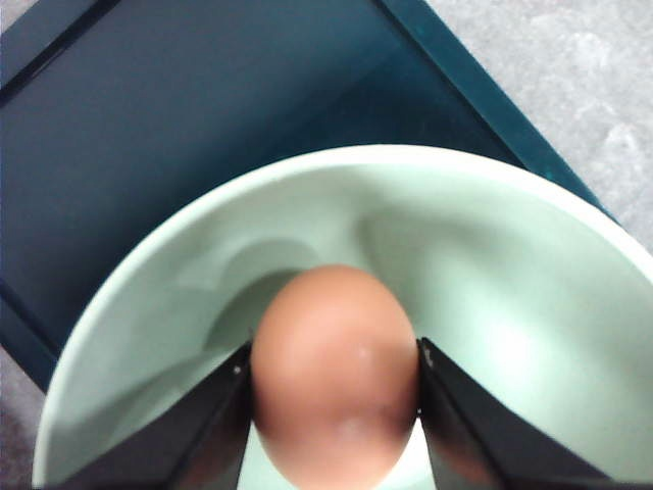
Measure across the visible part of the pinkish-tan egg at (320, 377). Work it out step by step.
Real size ~ 3.7 cm
Endpoints: (252, 377), (417, 377)
Size in pixels = 417 - 252 = 165 px
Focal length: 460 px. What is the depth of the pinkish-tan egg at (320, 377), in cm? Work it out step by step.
Distance = focal length * real size / size in pixels = 460 * 3.7 / 165 = 10.3 cm
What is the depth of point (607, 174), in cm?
14.5
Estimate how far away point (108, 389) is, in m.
0.10
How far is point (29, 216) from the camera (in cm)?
14.2
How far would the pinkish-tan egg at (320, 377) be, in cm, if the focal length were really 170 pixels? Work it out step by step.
Distance = focal length * real size / size in pixels = 170 * 3.7 / 165 = 3.8 cm
